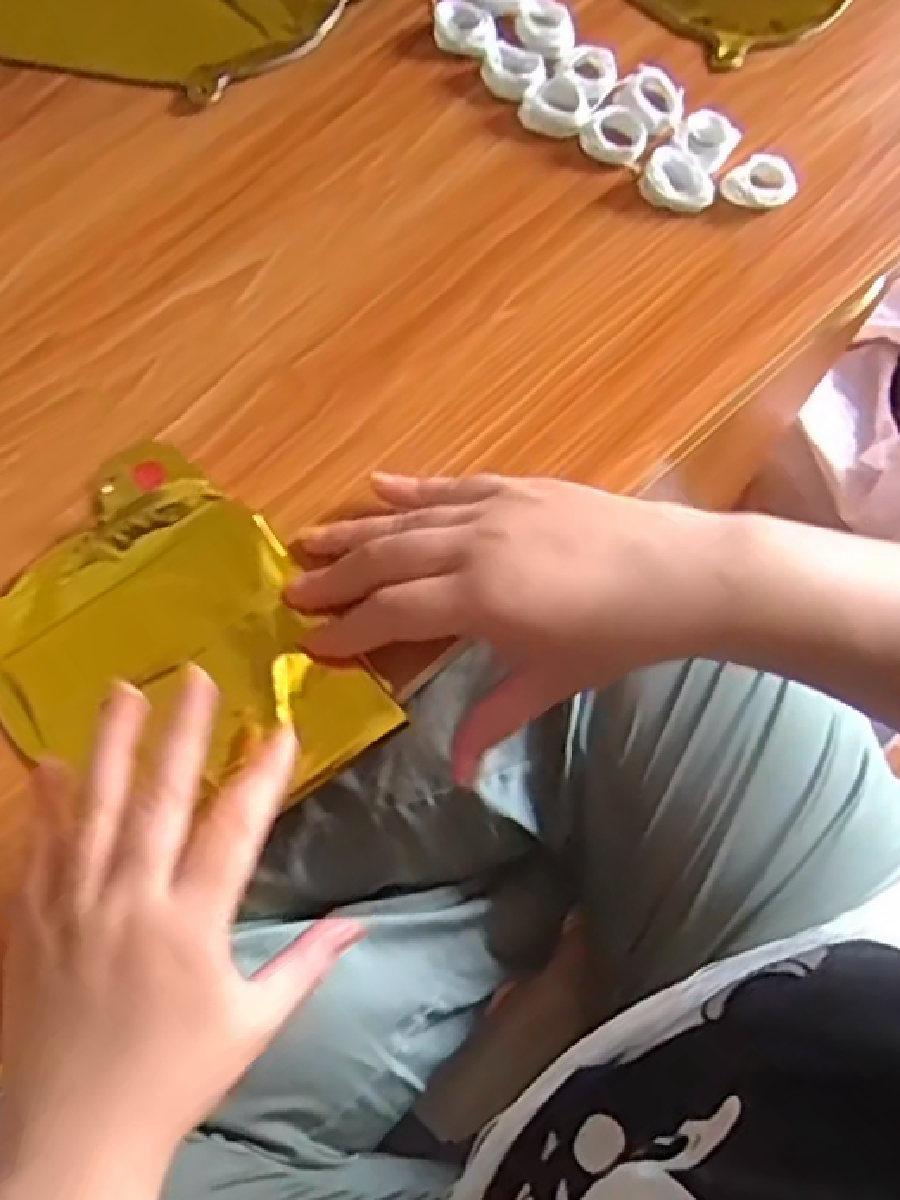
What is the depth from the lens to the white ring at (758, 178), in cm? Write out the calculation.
Opposite edges: (716, 183), (799, 183)
Actual size parallel to the image plane ≈ 3.9 cm
Apparent size = 799 − 716 = 83 px
Focal length ≈ 970 px
Depth = focal length × actual size / apparent size = 970 × 3.9 / 83 = 45.6 cm
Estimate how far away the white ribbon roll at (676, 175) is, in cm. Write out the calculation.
Opposite edges: (637, 183), (715, 184)
Actual size parallel to the image plane ≈ 3.7 cm
Apparent size = √((715 − 637)² + (184 − 183)²) = 78 px
Depth = focal length × actual size / apparent size = 970 × 3.7 / 78 = 46.0 cm
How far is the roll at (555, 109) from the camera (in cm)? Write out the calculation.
Opposite edges: (517, 108), (593, 107)
Actual size parallel to the image plane ≈ 3.7 cm
Apparent size = √((593 − 517)² + (108 − 107)²) = 76 px
Depth = focal length × actual size / apparent size = 970 × 3.7 / 76 = 47.2 cm
